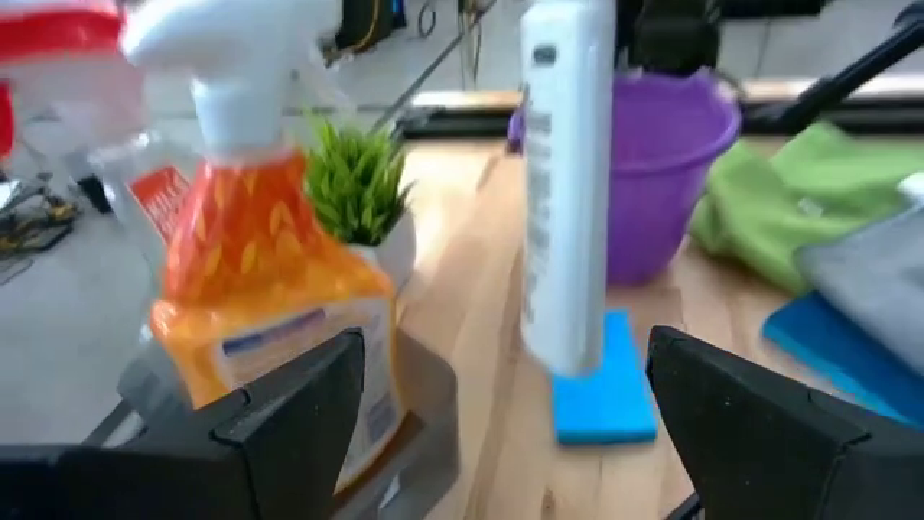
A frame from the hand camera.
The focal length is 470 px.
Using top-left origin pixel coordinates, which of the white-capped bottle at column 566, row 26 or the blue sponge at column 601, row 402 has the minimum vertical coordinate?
The white-capped bottle
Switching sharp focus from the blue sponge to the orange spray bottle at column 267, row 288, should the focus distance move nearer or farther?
Nearer
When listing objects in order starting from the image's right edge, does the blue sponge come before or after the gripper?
Before
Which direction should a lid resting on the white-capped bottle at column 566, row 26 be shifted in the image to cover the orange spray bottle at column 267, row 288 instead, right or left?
Left
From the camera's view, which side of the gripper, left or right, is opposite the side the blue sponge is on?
Left
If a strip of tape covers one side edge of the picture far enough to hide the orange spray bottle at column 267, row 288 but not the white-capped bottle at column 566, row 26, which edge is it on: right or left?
Left
